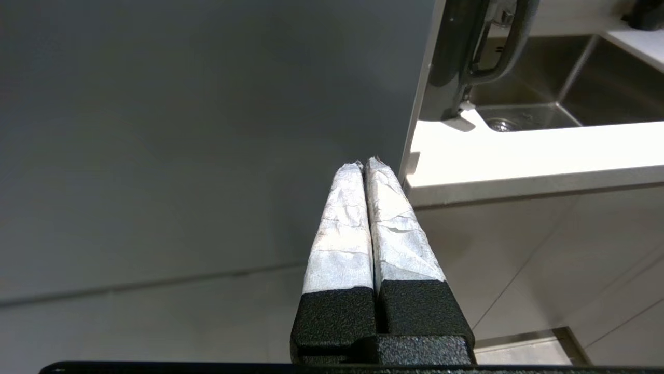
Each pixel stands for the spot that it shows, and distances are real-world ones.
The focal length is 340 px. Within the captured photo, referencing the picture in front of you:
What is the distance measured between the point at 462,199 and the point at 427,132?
0.122 meters

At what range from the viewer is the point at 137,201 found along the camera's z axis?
0.987 feet

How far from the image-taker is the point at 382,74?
0.821 feet

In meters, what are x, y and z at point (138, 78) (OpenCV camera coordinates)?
(-0.129, -0.075, 0.223)

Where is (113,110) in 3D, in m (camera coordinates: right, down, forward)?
(-0.154, -0.058, 0.236)

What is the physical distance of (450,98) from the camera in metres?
0.528

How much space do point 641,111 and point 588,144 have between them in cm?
43.2

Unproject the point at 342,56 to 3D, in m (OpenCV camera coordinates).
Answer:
(0.007, -0.095, 0.235)

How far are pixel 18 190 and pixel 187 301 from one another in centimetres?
23.1

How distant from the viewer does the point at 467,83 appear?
0.510 m

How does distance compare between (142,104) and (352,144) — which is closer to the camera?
(142,104)

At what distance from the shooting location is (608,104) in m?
0.866

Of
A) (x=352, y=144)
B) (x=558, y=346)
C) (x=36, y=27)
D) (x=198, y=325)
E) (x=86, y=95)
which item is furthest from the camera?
(x=558, y=346)

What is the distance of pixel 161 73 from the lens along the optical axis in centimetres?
22.3

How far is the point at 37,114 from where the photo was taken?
22.8 centimetres

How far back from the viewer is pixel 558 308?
0.956 meters

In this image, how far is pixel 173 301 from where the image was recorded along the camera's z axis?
0.432 metres

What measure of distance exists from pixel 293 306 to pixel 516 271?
1.706ft

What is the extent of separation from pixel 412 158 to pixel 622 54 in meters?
0.777

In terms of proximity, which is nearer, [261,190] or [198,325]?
[261,190]

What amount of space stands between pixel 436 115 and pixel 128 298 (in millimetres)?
509

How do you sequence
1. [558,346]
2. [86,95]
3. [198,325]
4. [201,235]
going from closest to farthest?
[86,95]
[201,235]
[198,325]
[558,346]

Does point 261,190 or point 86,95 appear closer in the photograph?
point 86,95
